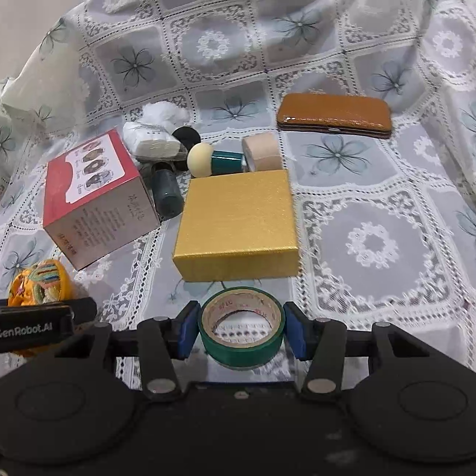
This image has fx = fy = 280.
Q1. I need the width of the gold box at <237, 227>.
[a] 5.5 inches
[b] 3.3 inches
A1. [b]

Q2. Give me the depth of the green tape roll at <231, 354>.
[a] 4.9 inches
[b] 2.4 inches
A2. [a]

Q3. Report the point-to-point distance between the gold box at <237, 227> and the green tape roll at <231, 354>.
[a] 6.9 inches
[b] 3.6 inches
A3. [b]

